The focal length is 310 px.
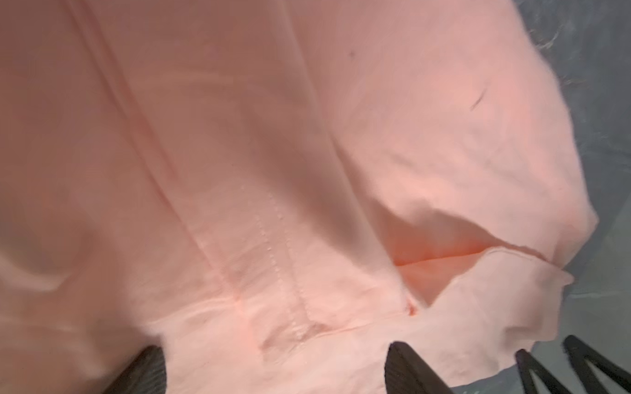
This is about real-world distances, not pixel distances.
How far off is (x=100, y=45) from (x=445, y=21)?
12.6 cm

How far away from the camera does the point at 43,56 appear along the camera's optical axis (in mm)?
65

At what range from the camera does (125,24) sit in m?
0.07

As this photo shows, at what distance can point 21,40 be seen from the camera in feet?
0.20

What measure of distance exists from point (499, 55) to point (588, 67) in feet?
0.48

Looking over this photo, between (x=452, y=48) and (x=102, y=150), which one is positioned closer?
(x=102, y=150)

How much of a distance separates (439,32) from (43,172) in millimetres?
146

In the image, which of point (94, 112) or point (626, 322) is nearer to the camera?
point (94, 112)

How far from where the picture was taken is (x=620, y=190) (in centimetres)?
49.7

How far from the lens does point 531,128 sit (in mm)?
226

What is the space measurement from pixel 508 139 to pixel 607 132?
230 mm

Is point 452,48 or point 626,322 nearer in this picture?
point 452,48

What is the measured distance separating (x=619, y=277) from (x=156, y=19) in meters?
0.75

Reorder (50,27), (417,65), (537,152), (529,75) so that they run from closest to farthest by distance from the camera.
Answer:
1. (50,27)
2. (417,65)
3. (529,75)
4. (537,152)

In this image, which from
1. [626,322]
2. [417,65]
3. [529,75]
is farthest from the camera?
[626,322]

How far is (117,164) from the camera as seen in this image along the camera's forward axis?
82 mm

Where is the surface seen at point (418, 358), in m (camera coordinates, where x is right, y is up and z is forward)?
(0.027, -0.041, 0.088)

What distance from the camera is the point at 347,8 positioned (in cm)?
10.3

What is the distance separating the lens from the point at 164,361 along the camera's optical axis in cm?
9.9

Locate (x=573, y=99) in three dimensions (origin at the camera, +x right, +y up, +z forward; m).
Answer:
(0.198, 0.072, 0.268)

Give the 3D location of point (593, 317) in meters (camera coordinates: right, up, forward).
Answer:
(0.457, -0.189, 0.584)

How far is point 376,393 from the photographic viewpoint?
0.24m

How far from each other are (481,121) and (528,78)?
57mm
